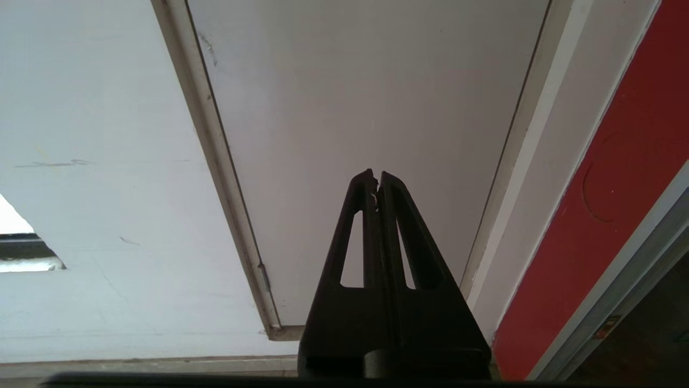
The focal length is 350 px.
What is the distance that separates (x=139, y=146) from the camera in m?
0.574

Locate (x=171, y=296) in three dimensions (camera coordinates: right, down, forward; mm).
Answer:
(-429, 247, 855)

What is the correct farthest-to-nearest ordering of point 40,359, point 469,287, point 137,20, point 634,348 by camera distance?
point 40,359, point 469,287, point 634,348, point 137,20

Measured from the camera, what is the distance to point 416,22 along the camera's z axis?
49.0cm

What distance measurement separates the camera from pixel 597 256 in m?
0.565

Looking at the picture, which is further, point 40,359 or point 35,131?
point 40,359

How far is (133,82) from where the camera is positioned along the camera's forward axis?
1.654ft

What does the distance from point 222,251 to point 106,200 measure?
23.5cm

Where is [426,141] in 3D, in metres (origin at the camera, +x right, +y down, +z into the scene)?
(0.141, -0.097, 0.614)

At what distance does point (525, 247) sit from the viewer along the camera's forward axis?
2.434 ft

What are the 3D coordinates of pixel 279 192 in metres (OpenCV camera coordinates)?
(-0.128, -0.009, 0.680)

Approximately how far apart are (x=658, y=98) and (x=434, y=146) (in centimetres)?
30.5

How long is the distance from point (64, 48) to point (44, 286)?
0.652 metres

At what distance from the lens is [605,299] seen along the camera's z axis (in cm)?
56.4

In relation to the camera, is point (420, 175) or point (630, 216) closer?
point (630, 216)

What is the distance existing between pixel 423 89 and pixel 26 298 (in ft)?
3.481

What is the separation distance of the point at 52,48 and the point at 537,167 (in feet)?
2.511

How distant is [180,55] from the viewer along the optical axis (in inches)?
19.65

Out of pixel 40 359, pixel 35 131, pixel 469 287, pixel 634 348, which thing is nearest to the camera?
pixel 35 131

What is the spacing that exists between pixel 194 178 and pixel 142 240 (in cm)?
22.2

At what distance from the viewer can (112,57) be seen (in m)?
0.481

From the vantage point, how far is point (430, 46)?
1.678 ft

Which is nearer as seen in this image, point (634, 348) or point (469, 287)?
point (634, 348)
